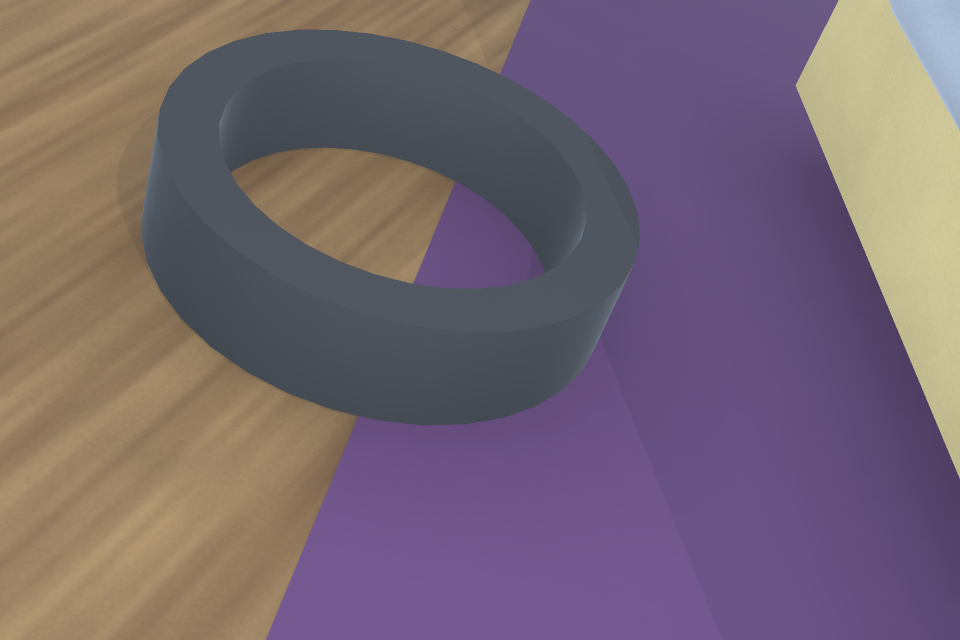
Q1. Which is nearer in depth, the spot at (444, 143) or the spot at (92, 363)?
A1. spot at (92, 363)

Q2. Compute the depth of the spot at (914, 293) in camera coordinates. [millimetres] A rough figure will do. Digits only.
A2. 292

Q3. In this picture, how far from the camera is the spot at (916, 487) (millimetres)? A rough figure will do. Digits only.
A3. 284

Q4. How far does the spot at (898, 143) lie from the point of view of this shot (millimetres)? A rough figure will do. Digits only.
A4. 311

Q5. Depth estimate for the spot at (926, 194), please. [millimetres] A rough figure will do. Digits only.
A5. 295

